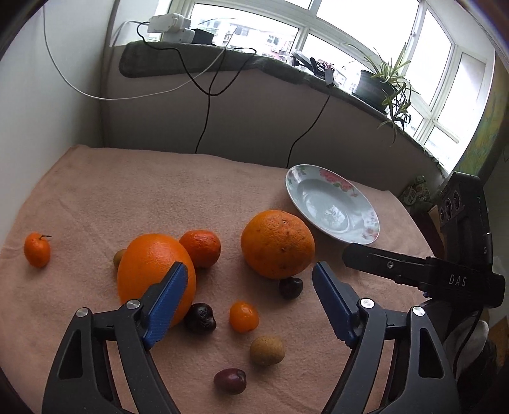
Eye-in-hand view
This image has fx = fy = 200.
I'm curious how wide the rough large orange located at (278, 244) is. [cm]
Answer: 6.9 cm.
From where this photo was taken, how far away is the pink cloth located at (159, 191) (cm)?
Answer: 23.6 cm.
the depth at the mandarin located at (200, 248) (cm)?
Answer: 16.5 cm.
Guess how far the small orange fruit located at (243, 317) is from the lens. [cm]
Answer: 14.1 cm.
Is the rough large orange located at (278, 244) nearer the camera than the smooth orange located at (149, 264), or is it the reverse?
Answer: The smooth orange.
